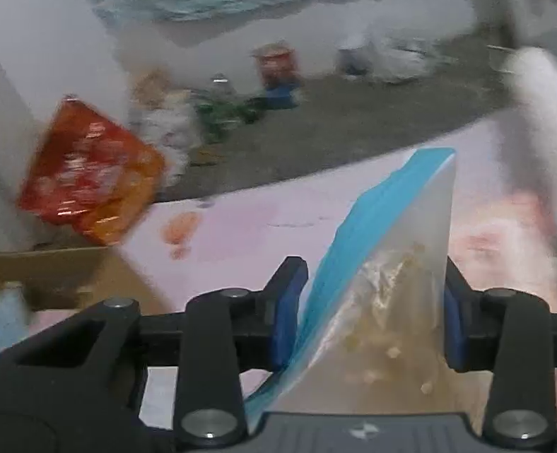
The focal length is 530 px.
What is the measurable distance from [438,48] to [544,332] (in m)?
1.794

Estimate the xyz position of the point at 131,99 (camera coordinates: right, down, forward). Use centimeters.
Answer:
(-59.0, -48.1, 199.9)

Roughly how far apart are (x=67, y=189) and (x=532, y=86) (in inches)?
60.49

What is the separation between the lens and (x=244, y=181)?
1658 millimetres

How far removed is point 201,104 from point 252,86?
211 millimetres

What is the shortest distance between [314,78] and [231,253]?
1.436 metres

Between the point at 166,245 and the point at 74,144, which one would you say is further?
the point at 74,144

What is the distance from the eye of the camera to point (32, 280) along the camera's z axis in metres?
0.571

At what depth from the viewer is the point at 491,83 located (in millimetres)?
1434

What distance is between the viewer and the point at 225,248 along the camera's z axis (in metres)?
0.636

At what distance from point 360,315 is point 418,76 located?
163.5cm

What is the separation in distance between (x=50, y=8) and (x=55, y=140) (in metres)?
0.511

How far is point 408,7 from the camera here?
1.637m

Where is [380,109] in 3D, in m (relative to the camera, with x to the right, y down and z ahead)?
(0.317, -0.367, 1.606)

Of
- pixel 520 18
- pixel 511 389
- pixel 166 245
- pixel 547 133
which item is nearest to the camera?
pixel 511 389

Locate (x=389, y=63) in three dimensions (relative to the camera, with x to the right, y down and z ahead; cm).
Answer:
(35.3, -52.5, 162.9)

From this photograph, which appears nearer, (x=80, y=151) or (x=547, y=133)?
(x=547, y=133)

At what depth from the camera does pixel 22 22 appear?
1.541m

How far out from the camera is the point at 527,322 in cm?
8.1

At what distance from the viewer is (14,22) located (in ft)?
4.947

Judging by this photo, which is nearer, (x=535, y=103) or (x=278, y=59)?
(x=535, y=103)

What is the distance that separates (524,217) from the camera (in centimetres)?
37.0

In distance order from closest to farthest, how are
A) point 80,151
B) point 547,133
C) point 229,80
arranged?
1. point 547,133
2. point 80,151
3. point 229,80
